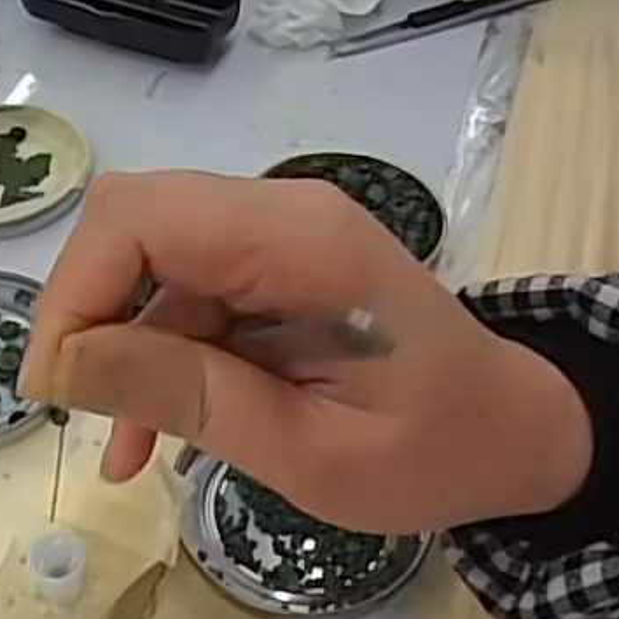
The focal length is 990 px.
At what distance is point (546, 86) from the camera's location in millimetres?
478

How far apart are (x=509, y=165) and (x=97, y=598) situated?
272 millimetres

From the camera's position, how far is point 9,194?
40.6 centimetres

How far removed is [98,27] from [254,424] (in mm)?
333

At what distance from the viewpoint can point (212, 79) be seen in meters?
0.481

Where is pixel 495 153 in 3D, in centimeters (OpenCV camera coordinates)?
(8.1, -6.9, 44.7)

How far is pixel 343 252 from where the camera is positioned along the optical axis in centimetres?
20.0

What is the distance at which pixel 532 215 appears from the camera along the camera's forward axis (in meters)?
0.424

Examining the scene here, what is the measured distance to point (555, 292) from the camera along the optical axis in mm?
263

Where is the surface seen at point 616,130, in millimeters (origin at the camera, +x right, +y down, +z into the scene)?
(137, -82, 468)

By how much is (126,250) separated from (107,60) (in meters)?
0.322

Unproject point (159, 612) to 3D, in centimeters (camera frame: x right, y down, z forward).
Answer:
(-4.4, 8.8, 28.6)

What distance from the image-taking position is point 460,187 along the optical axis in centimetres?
42.8

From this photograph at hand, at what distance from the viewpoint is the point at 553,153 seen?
452 millimetres

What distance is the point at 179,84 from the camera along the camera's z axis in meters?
0.476
